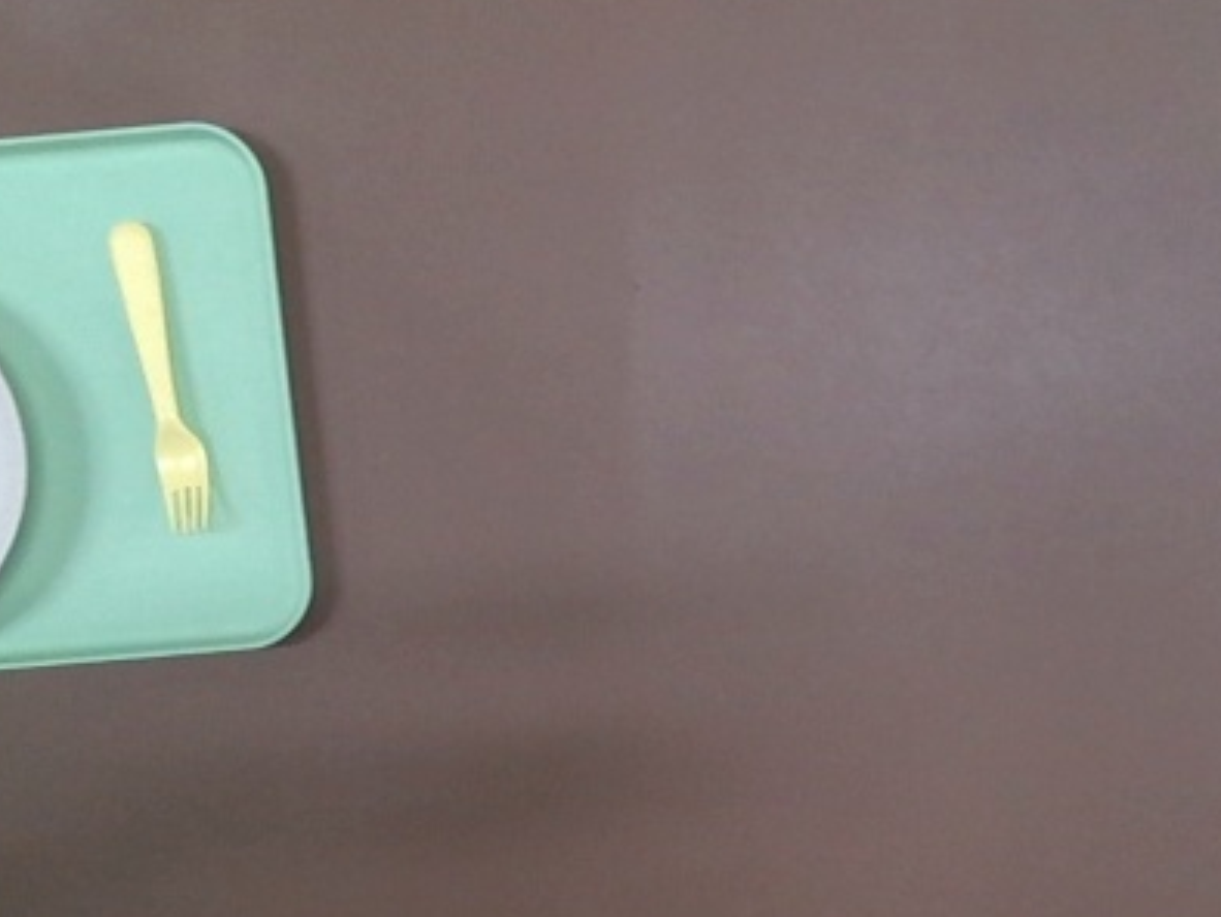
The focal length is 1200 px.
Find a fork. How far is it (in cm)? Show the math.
Position in the image: (137, 267)
Endpoints: (130, 220), (196, 532)
Size in the image = sqrt((196 - 130)^2 + (532 - 220)^2) = 319 px
True size ≈ 16.0 cm
Distance = focal length * true size / size in the image = 1200 * 16.0 / 319 = 60.2 cm
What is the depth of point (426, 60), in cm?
59.9
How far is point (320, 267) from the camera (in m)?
0.608
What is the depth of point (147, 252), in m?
0.600
